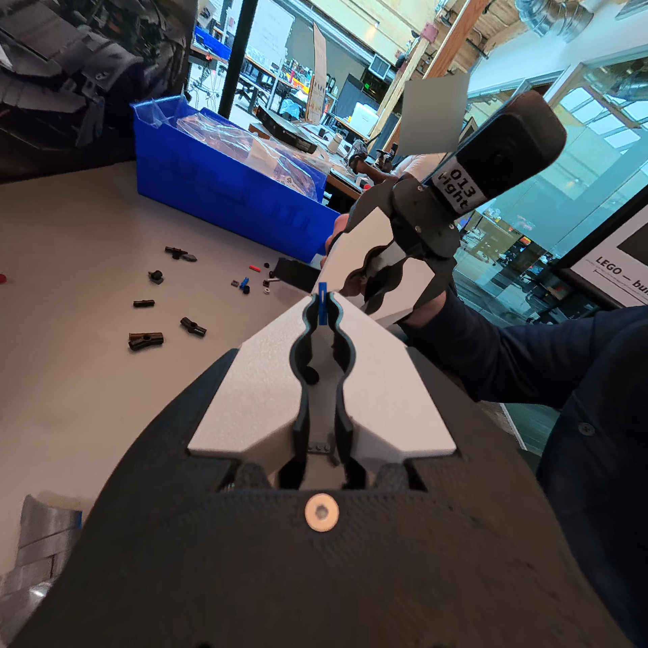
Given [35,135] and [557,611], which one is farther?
[35,135]

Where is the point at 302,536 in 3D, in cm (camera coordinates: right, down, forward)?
(-0.4, 3.6, 4.6)

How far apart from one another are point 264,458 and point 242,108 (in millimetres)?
5538

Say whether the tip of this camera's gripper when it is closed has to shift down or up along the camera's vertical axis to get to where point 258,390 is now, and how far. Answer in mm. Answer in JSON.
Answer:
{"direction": "down", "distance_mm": 35}

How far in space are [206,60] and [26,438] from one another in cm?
389.5

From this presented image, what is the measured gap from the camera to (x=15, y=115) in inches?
10.35

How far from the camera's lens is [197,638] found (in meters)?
0.037

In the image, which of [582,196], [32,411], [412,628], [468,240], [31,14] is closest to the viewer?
[412,628]

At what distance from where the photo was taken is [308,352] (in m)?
0.107

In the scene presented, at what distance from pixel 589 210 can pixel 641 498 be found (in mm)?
4443

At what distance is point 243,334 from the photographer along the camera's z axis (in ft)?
0.951

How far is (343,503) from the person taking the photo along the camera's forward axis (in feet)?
0.165

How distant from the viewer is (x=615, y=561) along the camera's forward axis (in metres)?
0.261

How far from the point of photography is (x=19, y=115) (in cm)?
26.5

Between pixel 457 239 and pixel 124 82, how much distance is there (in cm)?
45.7

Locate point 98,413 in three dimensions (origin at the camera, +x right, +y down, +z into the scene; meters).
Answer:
(-0.149, 0.059, 0.179)

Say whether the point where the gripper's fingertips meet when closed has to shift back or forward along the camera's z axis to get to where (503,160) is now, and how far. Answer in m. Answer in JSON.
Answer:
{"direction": "forward", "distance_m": 0.019}

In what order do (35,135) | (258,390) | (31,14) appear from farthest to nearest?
(35,135) > (31,14) > (258,390)

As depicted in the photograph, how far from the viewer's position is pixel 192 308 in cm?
28.0

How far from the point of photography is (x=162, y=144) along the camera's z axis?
33.3 centimetres

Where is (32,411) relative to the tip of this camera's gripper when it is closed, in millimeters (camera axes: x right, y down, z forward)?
(-176, 68, 13)

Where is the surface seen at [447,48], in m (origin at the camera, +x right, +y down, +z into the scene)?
(1.350, -3.003, 2.967)

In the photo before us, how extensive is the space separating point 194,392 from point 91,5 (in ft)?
1.448

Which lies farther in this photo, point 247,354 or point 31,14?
point 31,14

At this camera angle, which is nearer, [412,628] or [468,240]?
[412,628]

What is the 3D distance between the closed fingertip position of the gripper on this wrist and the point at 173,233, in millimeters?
301

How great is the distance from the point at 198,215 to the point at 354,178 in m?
1.466
